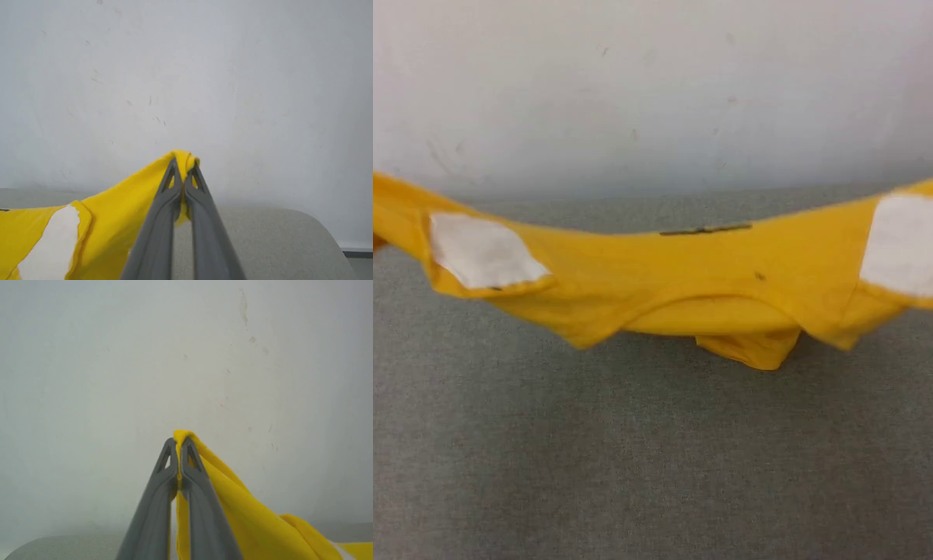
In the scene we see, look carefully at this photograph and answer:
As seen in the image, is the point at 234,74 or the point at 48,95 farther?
the point at 48,95

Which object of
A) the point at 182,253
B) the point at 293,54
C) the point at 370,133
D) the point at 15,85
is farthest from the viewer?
the point at 15,85

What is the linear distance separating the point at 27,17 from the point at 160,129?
0.456m

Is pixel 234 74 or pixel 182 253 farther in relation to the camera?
pixel 234 74

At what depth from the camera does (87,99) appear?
55.8 cm

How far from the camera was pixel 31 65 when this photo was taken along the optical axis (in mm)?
531

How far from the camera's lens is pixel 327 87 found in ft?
1.524

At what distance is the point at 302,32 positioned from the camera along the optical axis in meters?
0.419

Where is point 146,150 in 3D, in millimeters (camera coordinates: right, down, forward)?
(-130, 33, 617)

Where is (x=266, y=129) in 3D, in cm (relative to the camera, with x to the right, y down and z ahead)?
(22.3, -2.9, 53.6)

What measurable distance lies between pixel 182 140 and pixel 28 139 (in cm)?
55.3

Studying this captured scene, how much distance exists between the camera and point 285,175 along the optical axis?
599 millimetres

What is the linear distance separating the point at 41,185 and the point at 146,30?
0.732 m

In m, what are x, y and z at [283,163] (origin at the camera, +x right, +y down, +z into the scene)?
(0.294, 0.069, 0.578)

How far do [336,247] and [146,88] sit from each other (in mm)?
595

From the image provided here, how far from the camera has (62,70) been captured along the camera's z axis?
52.8 cm

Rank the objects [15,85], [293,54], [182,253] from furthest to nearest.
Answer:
[15,85] > [293,54] > [182,253]

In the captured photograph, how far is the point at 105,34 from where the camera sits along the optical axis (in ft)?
1.550

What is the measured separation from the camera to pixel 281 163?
1.905 ft

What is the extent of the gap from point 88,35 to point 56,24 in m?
0.089

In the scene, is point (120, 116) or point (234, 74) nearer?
point (234, 74)

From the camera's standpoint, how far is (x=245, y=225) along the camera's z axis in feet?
1.525

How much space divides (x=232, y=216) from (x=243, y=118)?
0.853 ft
